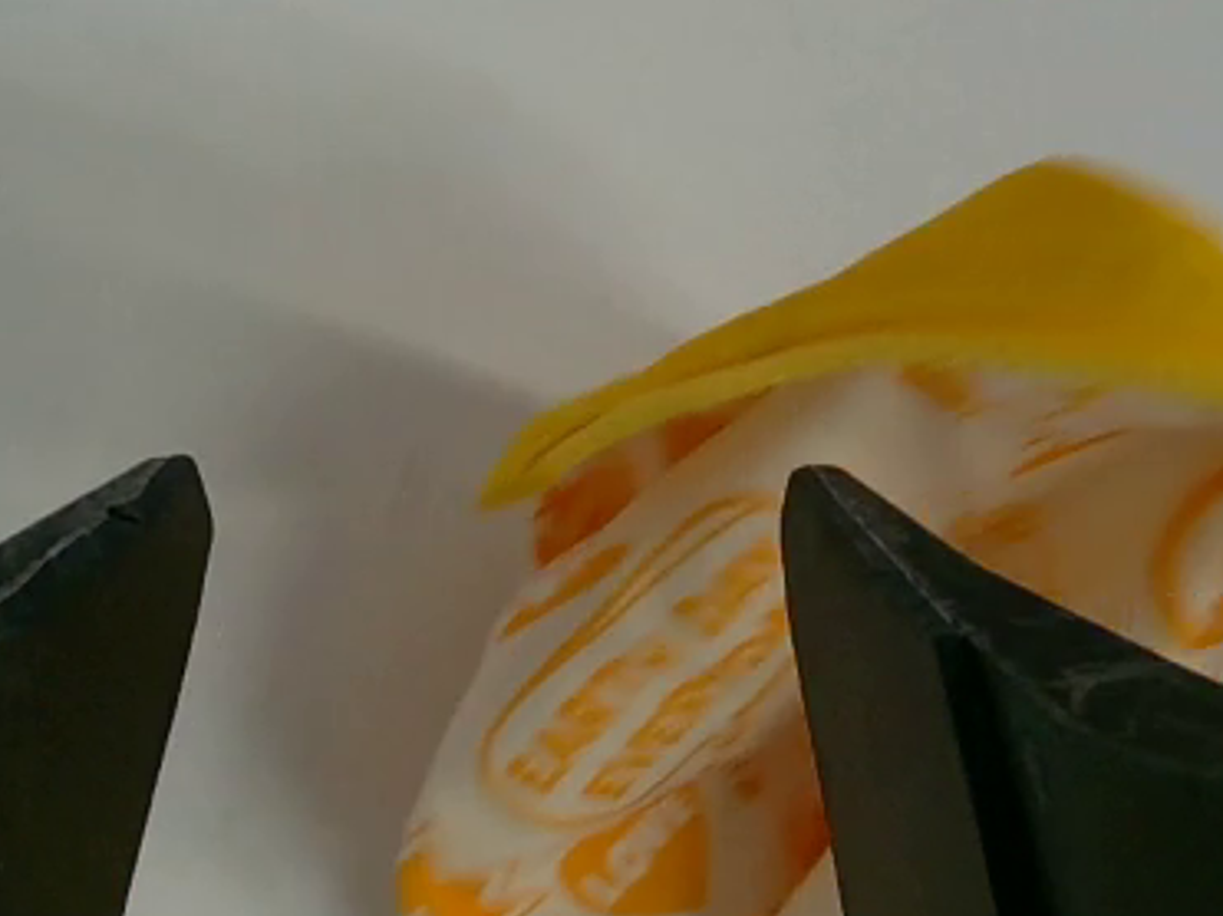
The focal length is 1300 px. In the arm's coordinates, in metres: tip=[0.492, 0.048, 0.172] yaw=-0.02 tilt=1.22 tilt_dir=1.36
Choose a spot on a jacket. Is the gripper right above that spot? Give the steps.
Jacket: at (634, 680)
Where the gripper would land: (203, 593)
Error right in the picture: about 0.042 m
Error up in the picture: about -0.019 m
Picture right, in the arm's axes = (cos(yaw), sin(yaw)) = (cos(-0.02), sin(-0.02)) = (1.000, -0.020)
Picture up, in the arm's axes = (-sin(yaw), cos(yaw)) = (0.020, 1.000)
Move = error right * picture right + error up * picture up = 0.042 * (1.000, -0.020) + (-0.019) * (0.020, 1.000) = (0.042, -0.020) m
New position = tip + move = (0.492, 0.048) + (0.042, -0.020) = (0.534, 0.028) m
Distance to move = sqrt(0.042^2 + (-0.020)^2) = 0.047 m
Lined up (within 0.02 m)? 0.047 >= 0.02, so no
